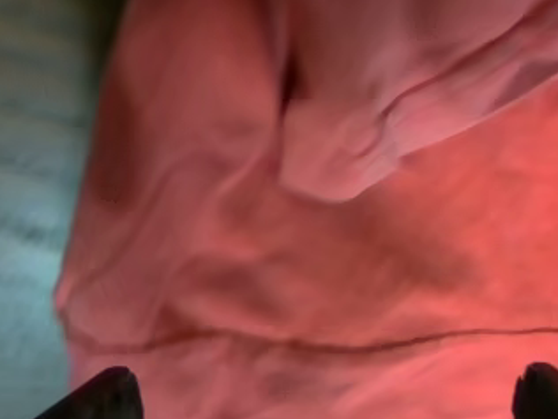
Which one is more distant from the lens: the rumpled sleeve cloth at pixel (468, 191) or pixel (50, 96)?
The rumpled sleeve cloth at pixel (468, 191)
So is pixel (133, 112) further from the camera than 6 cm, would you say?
Yes
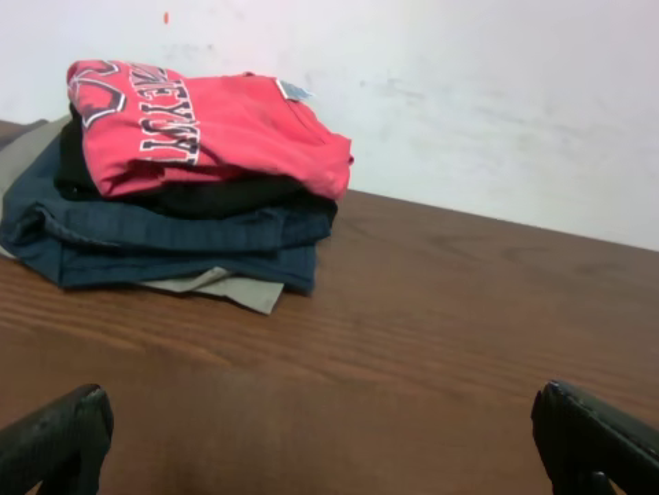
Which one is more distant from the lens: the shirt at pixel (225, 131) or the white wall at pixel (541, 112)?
The white wall
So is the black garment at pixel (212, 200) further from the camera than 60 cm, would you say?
No
